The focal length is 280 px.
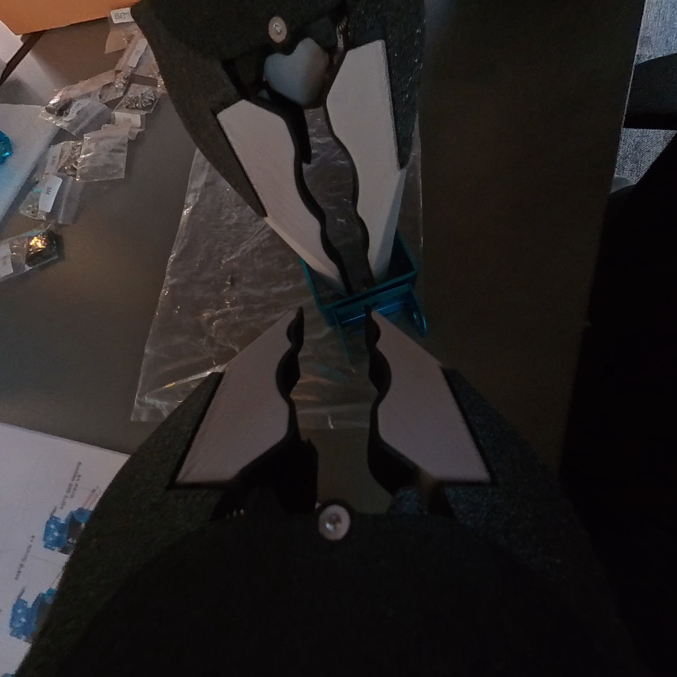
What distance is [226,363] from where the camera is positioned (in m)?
0.176

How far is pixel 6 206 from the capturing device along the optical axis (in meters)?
0.247

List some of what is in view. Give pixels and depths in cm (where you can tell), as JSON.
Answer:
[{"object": "cardboard box", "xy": [54, 11], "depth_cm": 30.9}, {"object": "clear plastic bag", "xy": [227, 311]}, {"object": "printed sheet", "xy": [44, 512], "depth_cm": 16.6}, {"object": "small blue metal bracket", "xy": [380, 304]}]

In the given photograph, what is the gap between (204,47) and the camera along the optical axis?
9.5 centimetres

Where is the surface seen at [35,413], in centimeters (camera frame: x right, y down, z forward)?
(-19.9, 4.9, 18.6)

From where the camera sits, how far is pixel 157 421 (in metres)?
0.172

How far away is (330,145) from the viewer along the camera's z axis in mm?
211

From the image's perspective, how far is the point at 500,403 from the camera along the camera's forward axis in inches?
5.72

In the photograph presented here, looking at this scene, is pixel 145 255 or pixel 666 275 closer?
pixel 666 275

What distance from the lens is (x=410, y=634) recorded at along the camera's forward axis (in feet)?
0.130

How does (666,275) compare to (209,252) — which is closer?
(666,275)

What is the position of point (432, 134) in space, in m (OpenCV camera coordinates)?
(0.066, -0.143, 0.199)

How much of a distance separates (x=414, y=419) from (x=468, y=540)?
3.1 centimetres

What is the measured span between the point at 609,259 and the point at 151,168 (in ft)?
1.088

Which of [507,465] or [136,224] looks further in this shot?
[136,224]

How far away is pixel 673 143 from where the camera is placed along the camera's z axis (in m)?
0.185

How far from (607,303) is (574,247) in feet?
0.118

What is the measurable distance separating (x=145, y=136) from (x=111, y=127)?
37 millimetres
